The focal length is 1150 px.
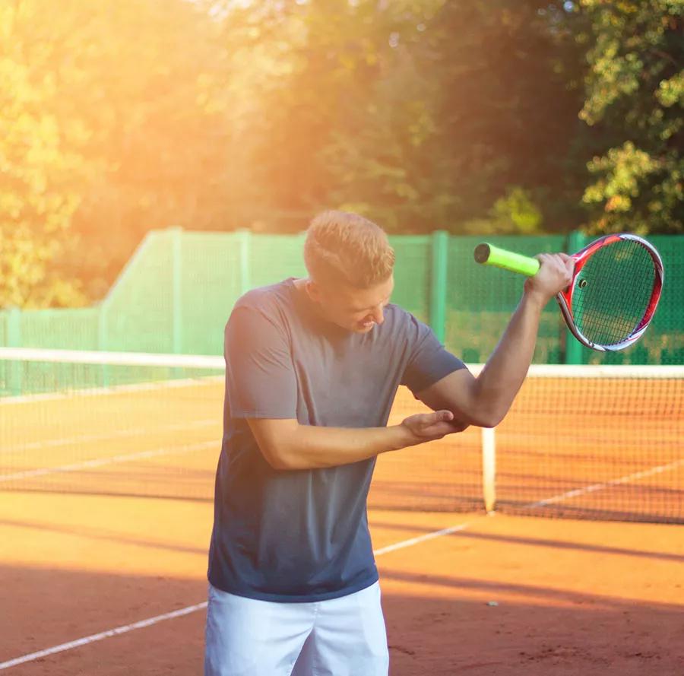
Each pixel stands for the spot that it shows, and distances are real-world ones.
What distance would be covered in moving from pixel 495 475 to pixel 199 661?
19.6 feet

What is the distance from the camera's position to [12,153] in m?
20.5

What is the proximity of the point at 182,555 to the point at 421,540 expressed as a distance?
1764 millimetres

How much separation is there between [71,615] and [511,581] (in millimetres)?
2726

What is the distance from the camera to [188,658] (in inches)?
228

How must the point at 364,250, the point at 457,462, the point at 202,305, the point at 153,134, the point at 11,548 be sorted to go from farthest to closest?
1. the point at 153,134
2. the point at 202,305
3. the point at 457,462
4. the point at 11,548
5. the point at 364,250

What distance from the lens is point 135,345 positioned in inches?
760

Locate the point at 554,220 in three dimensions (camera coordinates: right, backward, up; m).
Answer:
(5.35, -28.97, 2.97)

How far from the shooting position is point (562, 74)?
101 ft

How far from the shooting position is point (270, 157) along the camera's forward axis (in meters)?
40.7

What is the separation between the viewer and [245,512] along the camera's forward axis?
2.96 metres

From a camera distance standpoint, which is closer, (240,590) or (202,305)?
(240,590)

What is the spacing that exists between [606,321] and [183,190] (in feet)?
85.5

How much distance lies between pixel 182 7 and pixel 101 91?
5.12m

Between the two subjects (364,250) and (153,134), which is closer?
(364,250)

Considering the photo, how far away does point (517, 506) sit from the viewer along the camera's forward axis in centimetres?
976

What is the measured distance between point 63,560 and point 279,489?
549cm

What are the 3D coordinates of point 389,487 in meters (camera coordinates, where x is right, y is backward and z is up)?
(0.45, -10.92, -1.42)

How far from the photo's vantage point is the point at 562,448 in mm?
13289

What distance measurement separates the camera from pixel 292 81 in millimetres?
41312

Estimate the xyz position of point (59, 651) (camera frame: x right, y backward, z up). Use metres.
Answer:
(-1.46, -5.93, -1.62)

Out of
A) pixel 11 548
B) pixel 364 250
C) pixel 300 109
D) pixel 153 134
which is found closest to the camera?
pixel 364 250

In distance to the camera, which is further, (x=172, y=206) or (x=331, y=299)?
(x=172, y=206)
